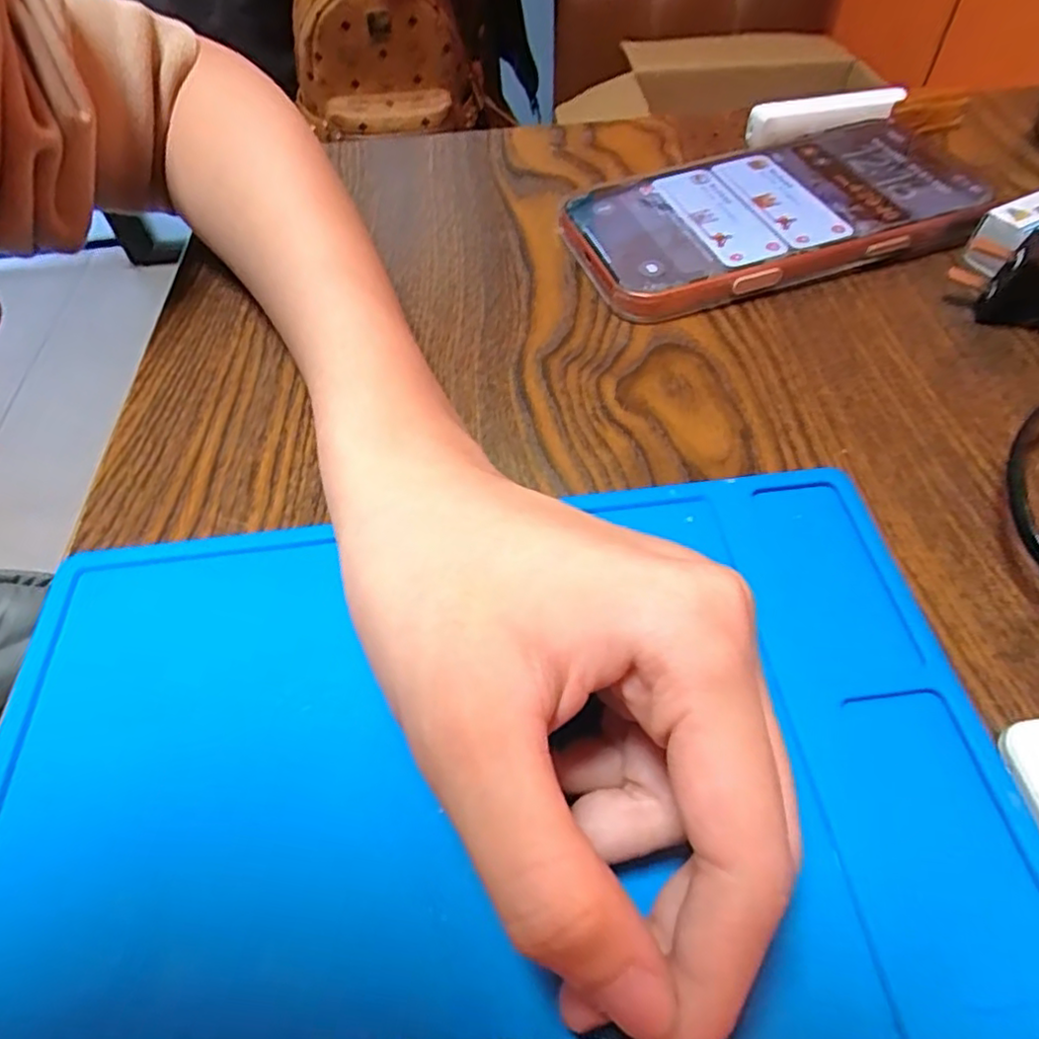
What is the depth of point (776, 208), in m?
0.26
